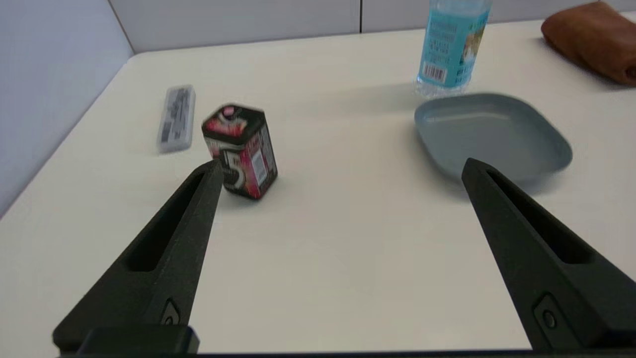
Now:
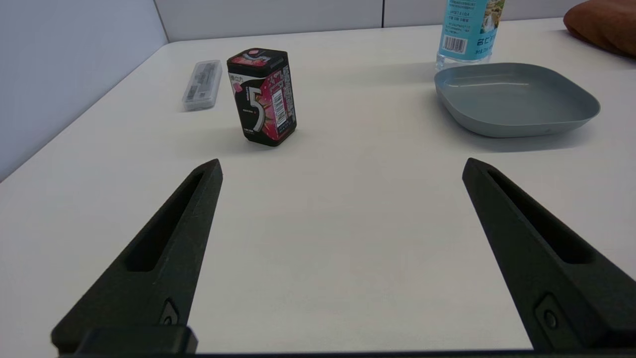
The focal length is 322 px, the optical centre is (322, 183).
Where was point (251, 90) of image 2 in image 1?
[230, 156]
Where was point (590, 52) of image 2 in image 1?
[565, 69]
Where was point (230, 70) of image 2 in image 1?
[205, 134]
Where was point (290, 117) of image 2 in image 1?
[271, 171]
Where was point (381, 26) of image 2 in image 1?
[359, 31]
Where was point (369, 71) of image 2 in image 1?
[348, 96]
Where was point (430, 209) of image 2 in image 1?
[411, 277]
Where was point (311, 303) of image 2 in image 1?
out of view
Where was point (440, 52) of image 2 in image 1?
[420, 78]
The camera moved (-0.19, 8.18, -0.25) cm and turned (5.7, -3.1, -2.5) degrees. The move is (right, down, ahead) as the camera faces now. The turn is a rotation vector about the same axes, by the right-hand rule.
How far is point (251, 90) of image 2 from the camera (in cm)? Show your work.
Match in image 1: (230, 156)
Lens distortion: small
Corrected for the turn = (230, 156) rotated by (-5.7, 3.1, 2.5) degrees = (249, 185)
Shift in y = 185 - 90 = 95 px
Pixels from centre = 185 - 183 = 2 px
Depth = (focal length * move down - pixels from centre * move ahead) / shift = (322 * 8.18 - 2 * (-0.25)) / 95 = (2633.96 - (-0.5)) / 95 = 2634.46 / 95 = 27.7 cm
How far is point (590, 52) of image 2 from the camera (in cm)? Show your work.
Match in image 1: (565, 69)
Lens distortion: small
Corrected for the turn = (565, 69) rotated by (-5.7, 3.1, 2.5) degrees = (590, 111)
Shift in y = 111 - 52 = 59 px
Pixels from centre = 111 - 183 = -72 px
Depth = (focal length * move down - pixels from centre * move ahead) / shift = (322 * 8.18 - (-72) * (-0.25)) / 59 = (2633.96 - 18) / 59 = 2615.96 / 59 = 44.3 cm
